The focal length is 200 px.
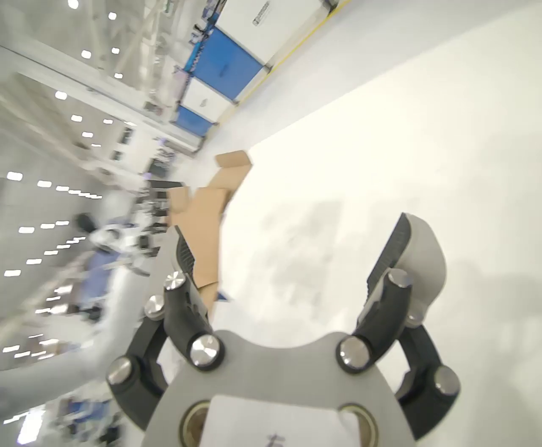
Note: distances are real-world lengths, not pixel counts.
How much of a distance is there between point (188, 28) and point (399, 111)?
5.004 meters

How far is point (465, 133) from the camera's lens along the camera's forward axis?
0.902 ft

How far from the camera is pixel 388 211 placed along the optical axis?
32.6 cm

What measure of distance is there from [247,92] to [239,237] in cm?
448.9

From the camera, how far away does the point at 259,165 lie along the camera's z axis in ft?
2.539

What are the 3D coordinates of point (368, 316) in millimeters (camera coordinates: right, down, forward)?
(31, 36, 70)

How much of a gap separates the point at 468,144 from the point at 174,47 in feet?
18.186

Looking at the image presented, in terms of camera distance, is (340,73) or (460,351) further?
(340,73)

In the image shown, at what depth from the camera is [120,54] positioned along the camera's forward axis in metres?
4.158

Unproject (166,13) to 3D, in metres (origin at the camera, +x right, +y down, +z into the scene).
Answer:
(-2.155, -3.753, 3.486)

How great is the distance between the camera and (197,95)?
4546 mm

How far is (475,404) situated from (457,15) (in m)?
1.896

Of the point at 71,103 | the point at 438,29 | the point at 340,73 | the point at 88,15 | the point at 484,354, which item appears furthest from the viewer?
the point at 71,103

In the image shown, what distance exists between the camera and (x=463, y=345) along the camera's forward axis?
0.206 metres

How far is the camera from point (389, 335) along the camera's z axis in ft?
0.209

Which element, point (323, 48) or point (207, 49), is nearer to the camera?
point (323, 48)

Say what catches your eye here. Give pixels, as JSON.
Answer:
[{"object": "carton", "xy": [207, 211]}]

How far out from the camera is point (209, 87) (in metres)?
4.296
